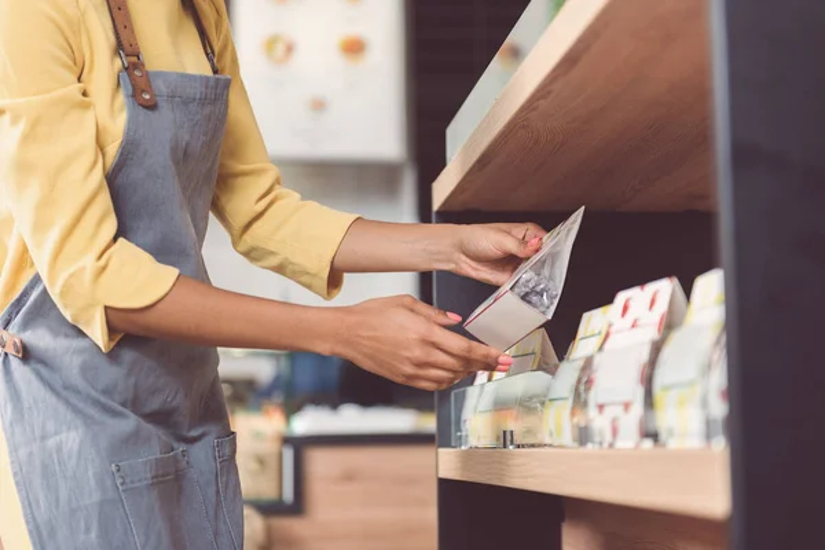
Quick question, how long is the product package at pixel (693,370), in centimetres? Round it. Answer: Roughly 16 cm
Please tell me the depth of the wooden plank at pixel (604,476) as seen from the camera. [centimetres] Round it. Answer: Roughly 161 cm
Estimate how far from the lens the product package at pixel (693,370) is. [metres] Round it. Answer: Roughly 1.46 m
